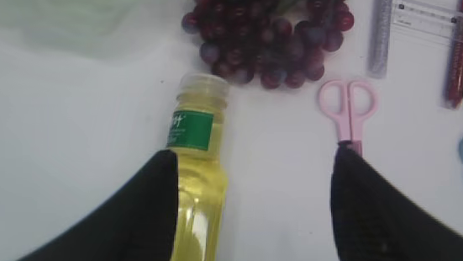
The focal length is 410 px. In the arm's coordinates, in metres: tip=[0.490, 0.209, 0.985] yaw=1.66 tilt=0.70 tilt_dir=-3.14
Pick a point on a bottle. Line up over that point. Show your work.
Bottle: at (195, 134)
Going straight down, the gripper lands at: (228, 200)
Error right in the image ≈ -0.027 m
Error up in the image ≈ 0.044 m
Image right, in the arm's axes = (cos(yaw), sin(yaw)) = (cos(1.66), sin(1.66)) = (-0.089, 0.996)
Image up, in the arm's axes = (-sin(yaw), cos(yaw)) = (-0.996, -0.089)
Move = error right * image right + error up * image up = -0.027 * (-0.089, 0.996) + 0.044 * (-0.996, -0.089) = (-0.041, -0.031) m
Goal = tip + move = (0.490, 0.209) + (-0.041, -0.031) = (0.449, 0.178) m
Length of the move = sqrt((-0.041)^2 + (-0.031)^2) = 0.051 m
Lined up already (within 0.02 m)? 0.051 >= 0.02, so no
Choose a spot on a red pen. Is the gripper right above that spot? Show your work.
Red pen: at (455, 87)
Going straight down, the gripper lands at: (228, 200)
Error right in the image ≈ 0.199 m
Error up in the image ≈ 0.100 m
Image right, in the arm's axes = (cos(yaw), sin(yaw)) = (cos(1.66), sin(1.66)) = (-0.089, 0.996)
Image up, in the arm's axes = (-sin(yaw), cos(yaw)) = (-0.996, -0.089)
Move = error right * image right + error up * image up = 0.199 * (-0.089, 0.996) + 0.100 * (-0.996, -0.089) = (-0.117, 0.189) m
Goal = tip + move = (0.490, 0.209) + (-0.117, 0.189) = (0.373, 0.398) m
Length of the move = sqrt((-0.117)^2 + 0.189^2) = 0.222 m
Lined up (within 0.02 m)? 0.222 >= 0.02, so no
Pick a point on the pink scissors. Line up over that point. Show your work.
Pink scissors: at (349, 120)
Going straight down, the gripper lands at: (228, 200)
Error right in the image ≈ 0.103 m
Error up in the image ≈ 0.068 m
Image right, in the arm's axes = (cos(yaw), sin(yaw)) = (cos(1.66), sin(1.66)) = (-0.089, 0.996)
Image up, in the arm's axes = (-sin(yaw), cos(yaw)) = (-0.996, -0.089)
Move = error right * image right + error up * image up = 0.103 * (-0.089, 0.996) + 0.068 * (-0.996, -0.089) = (-0.077, 0.097) m
Goal = tip + move = (0.490, 0.209) + (-0.077, 0.097) = (0.413, 0.306) m
Length of the move = sqrt((-0.077)^2 + 0.097^2) = 0.124 m
Lined up already (within 0.02 m)? 0.124 >= 0.02, so no
